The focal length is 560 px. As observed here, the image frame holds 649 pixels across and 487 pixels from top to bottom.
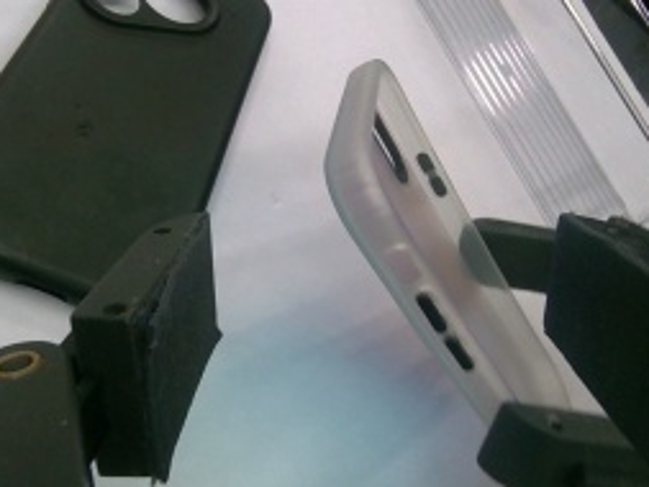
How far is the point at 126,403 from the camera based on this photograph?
71 mm

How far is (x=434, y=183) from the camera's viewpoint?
164mm

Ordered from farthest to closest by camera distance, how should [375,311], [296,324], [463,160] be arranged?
[463,160] > [375,311] > [296,324]

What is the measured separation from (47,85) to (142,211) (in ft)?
0.17

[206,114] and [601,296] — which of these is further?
[206,114]

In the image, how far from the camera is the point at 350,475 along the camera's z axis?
7.94 inches

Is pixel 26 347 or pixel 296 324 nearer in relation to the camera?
pixel 26 347

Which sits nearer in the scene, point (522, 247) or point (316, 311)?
point (522, 247)

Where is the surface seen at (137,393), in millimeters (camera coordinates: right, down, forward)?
(-24, 19, 70)

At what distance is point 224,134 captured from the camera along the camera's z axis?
0.711 feet

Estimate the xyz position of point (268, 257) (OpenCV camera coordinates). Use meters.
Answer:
(-0.022, 0.006, 0.217)

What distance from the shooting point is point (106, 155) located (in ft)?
0.61

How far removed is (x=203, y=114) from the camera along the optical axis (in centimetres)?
21.4

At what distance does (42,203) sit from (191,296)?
0.347 ft

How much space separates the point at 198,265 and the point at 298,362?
122mm

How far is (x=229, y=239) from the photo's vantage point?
8.32 inches

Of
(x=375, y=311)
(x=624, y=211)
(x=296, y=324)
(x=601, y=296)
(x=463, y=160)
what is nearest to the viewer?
(x=601, y=296)

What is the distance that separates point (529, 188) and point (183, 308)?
28.6 cm

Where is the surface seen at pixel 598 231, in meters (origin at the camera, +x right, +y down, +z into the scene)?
(0.046, -0.002, 0.093)

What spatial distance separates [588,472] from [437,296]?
0.05 m

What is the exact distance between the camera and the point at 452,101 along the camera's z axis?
322 millimetres

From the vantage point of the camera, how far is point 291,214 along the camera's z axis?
0.23m

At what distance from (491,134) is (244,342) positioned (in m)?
0.21
